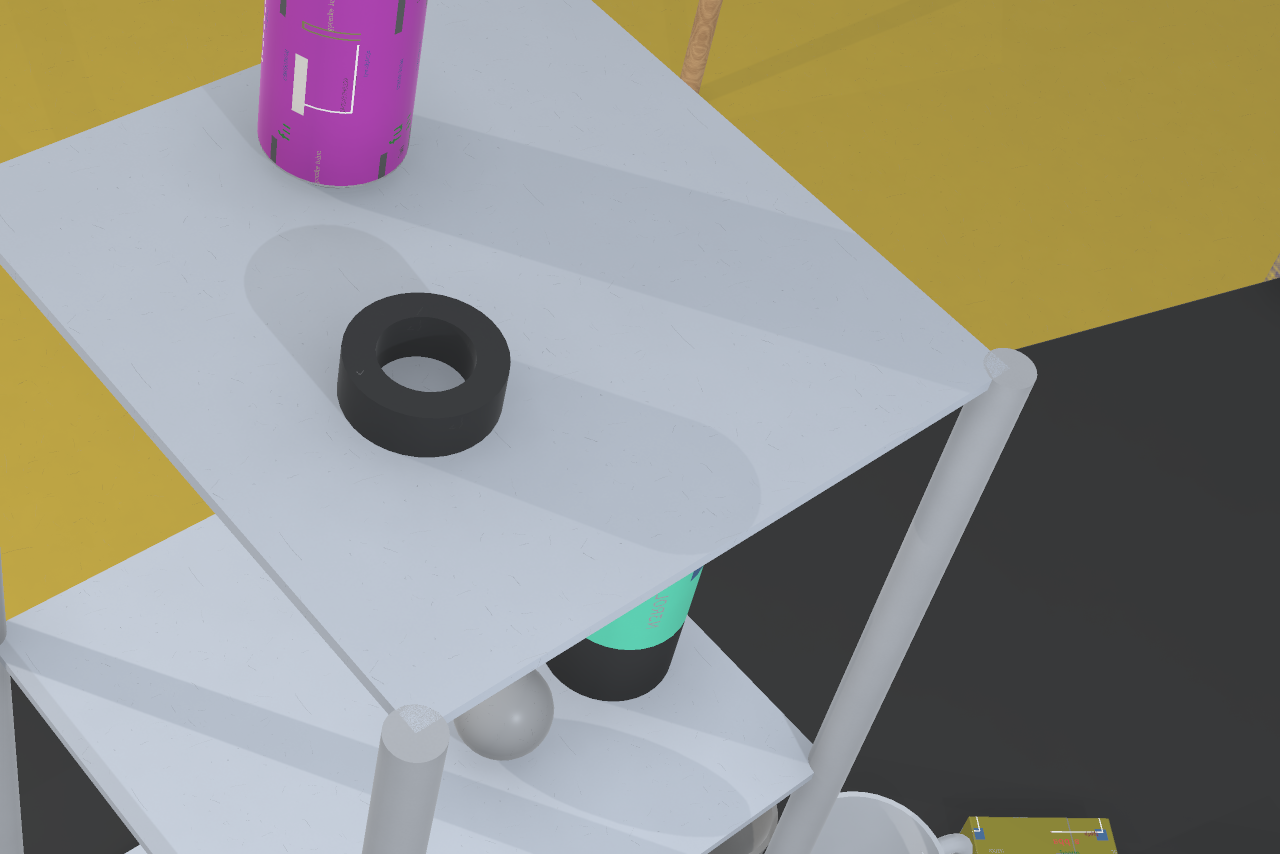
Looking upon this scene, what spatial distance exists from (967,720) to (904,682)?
1.73 inches

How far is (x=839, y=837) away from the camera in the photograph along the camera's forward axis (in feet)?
3.784

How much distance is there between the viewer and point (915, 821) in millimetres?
1119

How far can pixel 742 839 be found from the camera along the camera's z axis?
1157 mm

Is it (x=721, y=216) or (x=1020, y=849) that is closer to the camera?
(x=721, y=216)

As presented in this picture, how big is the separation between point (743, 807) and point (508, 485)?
296 millimetres

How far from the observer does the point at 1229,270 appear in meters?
2.690

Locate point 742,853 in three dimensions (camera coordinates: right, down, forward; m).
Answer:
(0.056, 0.231, 1.156)

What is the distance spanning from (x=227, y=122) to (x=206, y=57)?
1.926 metres

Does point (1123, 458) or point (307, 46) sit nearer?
point (307, 46)

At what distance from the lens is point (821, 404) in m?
0.715

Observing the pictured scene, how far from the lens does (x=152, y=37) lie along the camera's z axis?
2.614m

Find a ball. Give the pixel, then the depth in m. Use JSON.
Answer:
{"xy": [509, 720], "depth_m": 0.876}

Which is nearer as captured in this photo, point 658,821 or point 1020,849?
point 658,821

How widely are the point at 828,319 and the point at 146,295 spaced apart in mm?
231

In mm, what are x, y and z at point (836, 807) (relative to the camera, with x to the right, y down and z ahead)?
(104, 201, 1127)

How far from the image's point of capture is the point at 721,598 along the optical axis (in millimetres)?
1318

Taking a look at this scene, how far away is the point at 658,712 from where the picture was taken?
0.935 metres
